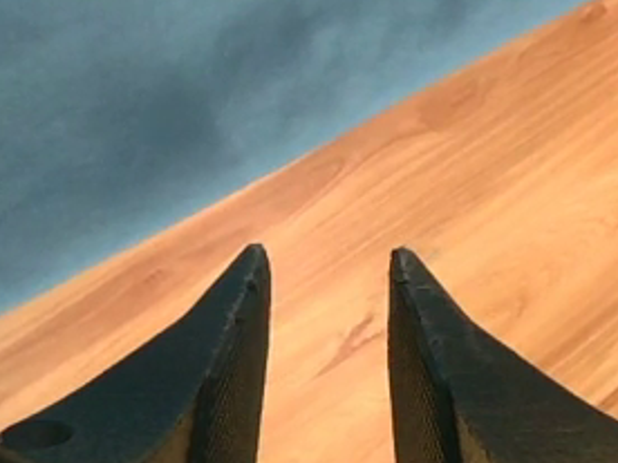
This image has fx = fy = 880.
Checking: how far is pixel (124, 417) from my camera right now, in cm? About 8.1 cm.
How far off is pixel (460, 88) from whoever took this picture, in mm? Around 219 mm.
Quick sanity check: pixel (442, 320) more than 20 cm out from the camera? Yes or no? No
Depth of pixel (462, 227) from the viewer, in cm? It's about 25.1 cm away.
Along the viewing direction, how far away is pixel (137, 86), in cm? 16.1 cm from the camera.
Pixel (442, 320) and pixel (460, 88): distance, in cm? Around 11.9 cm, point to point.
